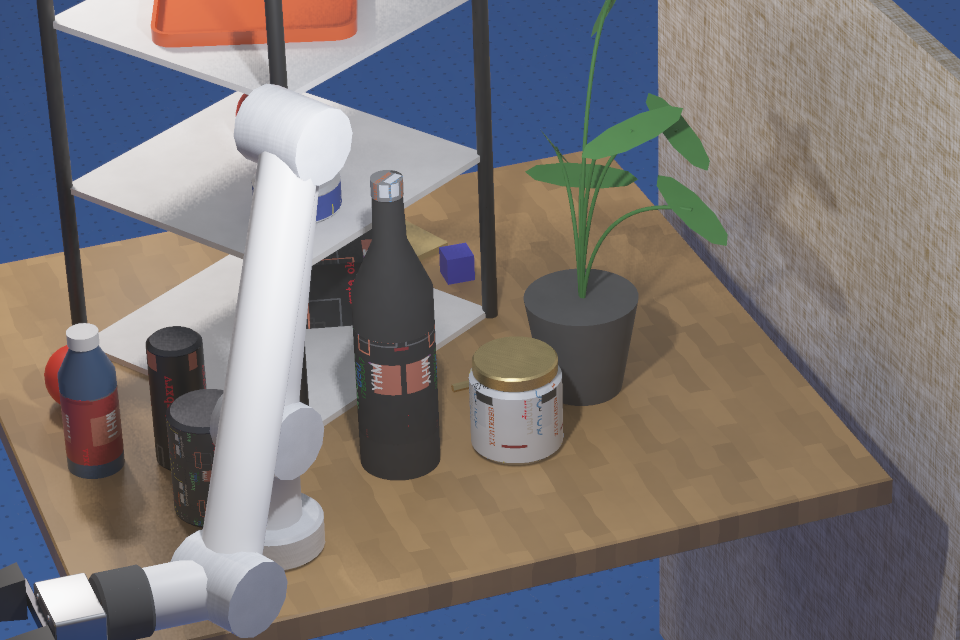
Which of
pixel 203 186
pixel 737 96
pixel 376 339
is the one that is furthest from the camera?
pixel 737 96

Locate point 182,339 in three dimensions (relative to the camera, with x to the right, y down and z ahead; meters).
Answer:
(-0.276, 0.018, 2.989)

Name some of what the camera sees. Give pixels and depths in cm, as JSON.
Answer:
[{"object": "jar", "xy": [516, 400], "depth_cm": 299.0}, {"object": "bottle", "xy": [90, 406], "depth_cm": 299.4}]

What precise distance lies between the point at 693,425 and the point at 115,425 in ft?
1.805

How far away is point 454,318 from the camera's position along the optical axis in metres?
3.259

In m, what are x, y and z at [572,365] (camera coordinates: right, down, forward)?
(0.089, 0.044, 3.088)

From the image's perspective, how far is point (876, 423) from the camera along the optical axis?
3.187 metres

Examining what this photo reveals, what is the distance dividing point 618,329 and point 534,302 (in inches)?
3.41

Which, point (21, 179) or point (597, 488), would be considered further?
point (21, 179)

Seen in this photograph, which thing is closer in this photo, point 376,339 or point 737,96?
point 376,339

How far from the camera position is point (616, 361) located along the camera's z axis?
3.101 meters

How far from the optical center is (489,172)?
3186 mm

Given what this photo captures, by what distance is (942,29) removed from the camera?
5.424 metres

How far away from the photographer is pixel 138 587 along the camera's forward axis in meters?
2.648

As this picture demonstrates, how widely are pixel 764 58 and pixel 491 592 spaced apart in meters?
0.695

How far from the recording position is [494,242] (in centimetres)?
322.9

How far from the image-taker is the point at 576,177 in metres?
3.103

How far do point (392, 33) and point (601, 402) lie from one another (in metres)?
0.417
